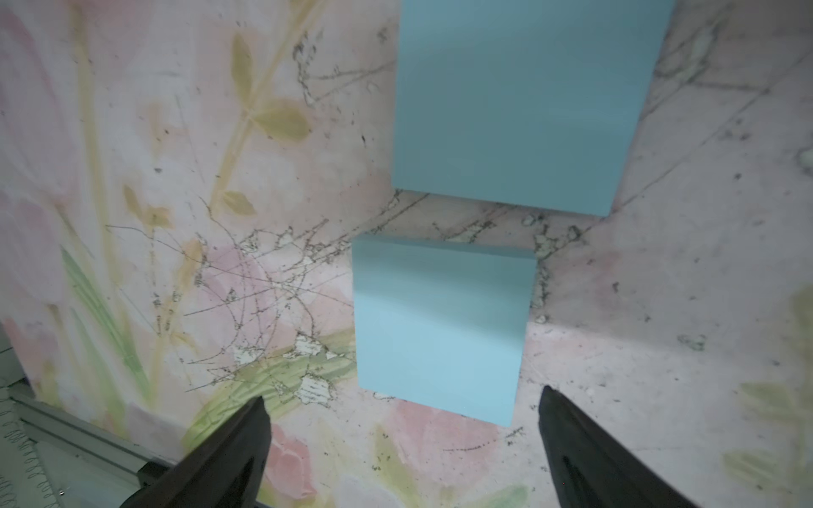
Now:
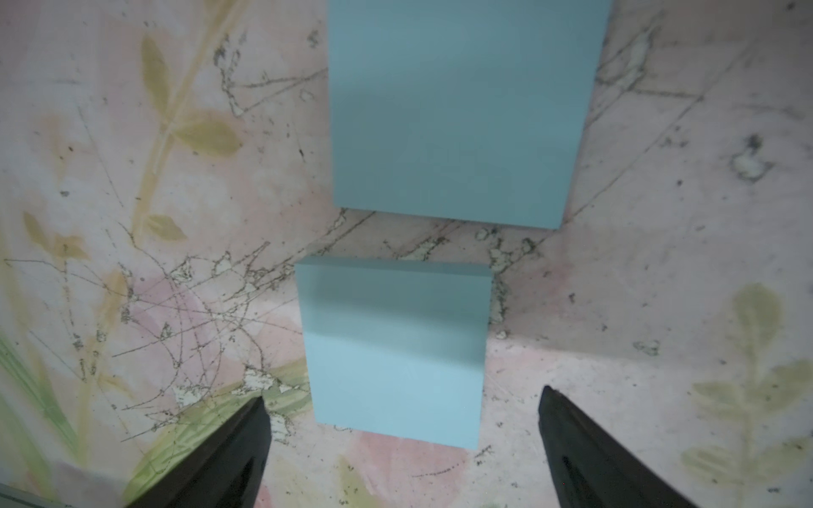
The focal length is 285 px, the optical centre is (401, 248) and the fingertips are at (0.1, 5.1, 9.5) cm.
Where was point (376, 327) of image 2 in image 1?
[421, 303]
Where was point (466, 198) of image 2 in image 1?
[516, 184]
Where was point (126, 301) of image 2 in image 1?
[200, 267]
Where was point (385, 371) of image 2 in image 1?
[426, 345]
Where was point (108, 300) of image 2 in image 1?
[185, 265]
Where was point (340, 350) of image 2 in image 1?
[386, 322]
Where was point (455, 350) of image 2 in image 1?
[497, 330]
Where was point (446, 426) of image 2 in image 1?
[481, 402]
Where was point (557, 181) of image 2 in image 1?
[608, 171]
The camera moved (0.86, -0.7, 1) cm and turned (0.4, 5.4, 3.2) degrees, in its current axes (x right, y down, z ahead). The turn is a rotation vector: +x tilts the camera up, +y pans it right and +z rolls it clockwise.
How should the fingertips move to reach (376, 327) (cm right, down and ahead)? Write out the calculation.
In image 1: (421, 303)
Lens distortion: small, but non-square pixels can throw off triangulation
Depth by eye ≈ 11.6 cm
Right of the camera ≈ -1.1 cm
Down from the camera ≈ 3.0 cm
From the fingertips = (right, down, depth) - fingertips = (-1.1, 3.0, 11.6) - (0.1, 5.1, 9.5) = (-1.2, -2.1, 2.1) cm
Between the fingers? no
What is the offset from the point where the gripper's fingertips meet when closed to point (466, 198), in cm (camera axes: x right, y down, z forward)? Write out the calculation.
In image 1: (516, 184)
Lens distortion: small
Without the rotation = (516, 184) rotated by (-0.4, -5.4, -3.2) degrees = (482, 183)
Parallax in x = 482 - 466 = 16 px
Pixels from centre = 482 - 401 = 81 px
Depth = (focal length * move right - pixels from centre * move ahead) / parallax = (285 * 0.86 - 81 * 1) / 16 = (245.1 - 81) / 16 = 164.1 / 16 = 10.3 cm
Right of the camera = (x - centre x) * depth / focal length = (466 - 401) * 10.3 / 285 = 2.3 cm
Down from the camera = (y - centre y) * depth / focal length = (198 - 248) * 10.3 / 285 = -1.8 cm
From the fingertips = (right, down, depth) - fingertips = (2.3, -1.8, 10.3) - (0.1, 5.1, 9.5) = (2.2, -6.9, 0.8) cm
Between the fingers? no
